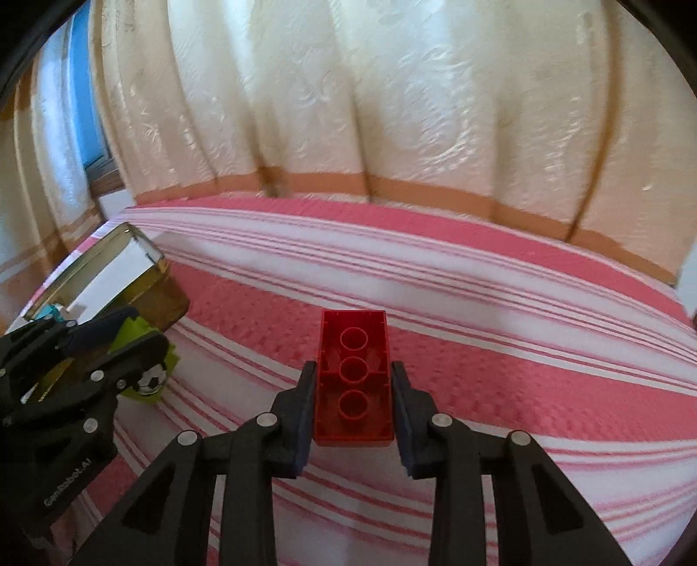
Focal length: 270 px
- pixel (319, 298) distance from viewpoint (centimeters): 19.8
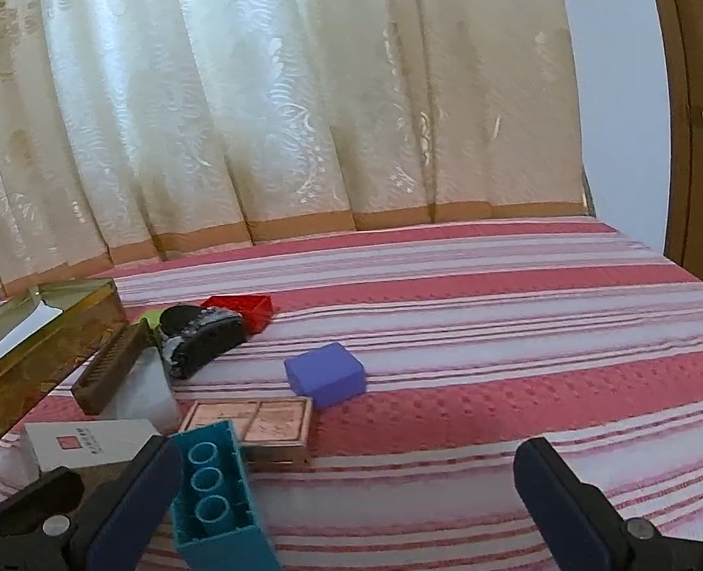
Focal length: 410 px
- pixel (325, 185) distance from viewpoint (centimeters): 54.5
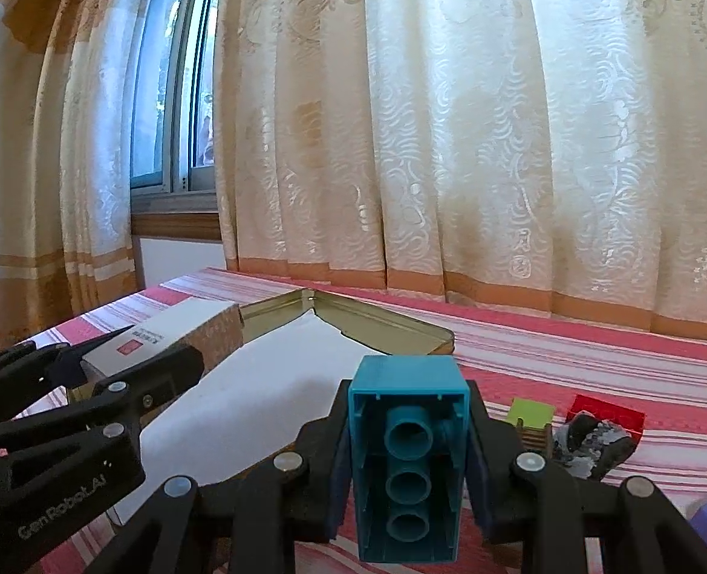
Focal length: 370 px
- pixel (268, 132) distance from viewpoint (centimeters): 56.6
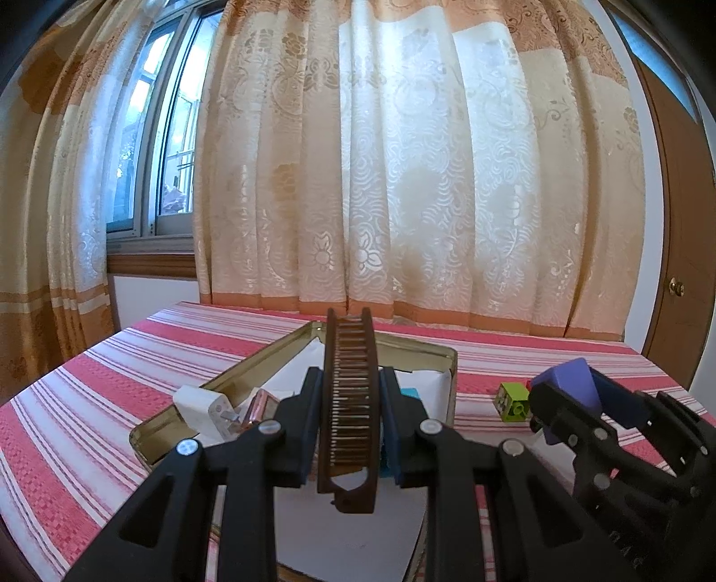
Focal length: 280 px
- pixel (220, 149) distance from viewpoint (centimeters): 44.2
